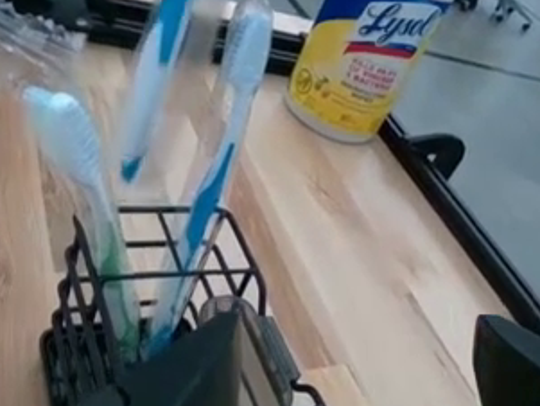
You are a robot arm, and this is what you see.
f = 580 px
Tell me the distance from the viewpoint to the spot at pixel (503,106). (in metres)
3.757
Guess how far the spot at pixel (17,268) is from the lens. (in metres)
0.342
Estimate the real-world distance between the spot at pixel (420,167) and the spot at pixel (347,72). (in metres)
0.126
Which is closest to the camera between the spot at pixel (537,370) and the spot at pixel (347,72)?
spot at pixel (537,370)
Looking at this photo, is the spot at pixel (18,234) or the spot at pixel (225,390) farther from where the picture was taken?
spot at pixel (18,234)
